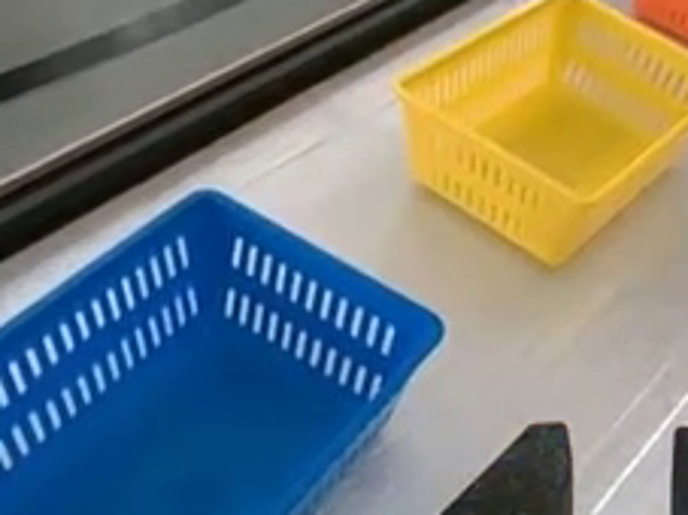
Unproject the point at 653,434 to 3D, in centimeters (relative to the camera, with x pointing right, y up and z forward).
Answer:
(12.8, -7.4, 39.1)

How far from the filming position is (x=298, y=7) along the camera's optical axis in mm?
2279

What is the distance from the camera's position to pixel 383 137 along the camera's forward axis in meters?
0.518

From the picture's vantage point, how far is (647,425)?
0.394 m

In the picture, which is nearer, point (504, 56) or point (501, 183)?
point (501, 183)

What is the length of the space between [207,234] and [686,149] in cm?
28.1

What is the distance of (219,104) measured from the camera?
0.507 meters

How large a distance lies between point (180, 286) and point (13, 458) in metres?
0.086

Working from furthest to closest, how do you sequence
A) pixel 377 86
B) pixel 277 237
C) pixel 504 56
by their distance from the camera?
pixel 377 86 > pixel 504 56 > pixel 277 237

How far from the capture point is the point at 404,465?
1.236 feet

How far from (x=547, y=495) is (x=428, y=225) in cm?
39.2

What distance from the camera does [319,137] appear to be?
51.4 centimetres

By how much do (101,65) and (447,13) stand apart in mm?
1560

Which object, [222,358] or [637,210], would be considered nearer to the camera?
[222,358]

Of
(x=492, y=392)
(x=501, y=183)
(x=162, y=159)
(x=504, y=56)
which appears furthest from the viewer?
(x=504, y=56)

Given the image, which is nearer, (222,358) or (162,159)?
(222,358)

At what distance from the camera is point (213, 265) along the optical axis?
15.83 inches

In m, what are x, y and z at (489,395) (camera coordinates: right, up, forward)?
(0.061, -0.057, 0.402)

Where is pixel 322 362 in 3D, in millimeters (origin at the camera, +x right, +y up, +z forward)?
(-7, -41, 393)

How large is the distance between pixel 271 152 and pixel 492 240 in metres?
0.119

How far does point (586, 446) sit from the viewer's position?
385mm

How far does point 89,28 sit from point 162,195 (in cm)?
178.1

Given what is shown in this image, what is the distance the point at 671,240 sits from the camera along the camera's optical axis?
0.476 metres
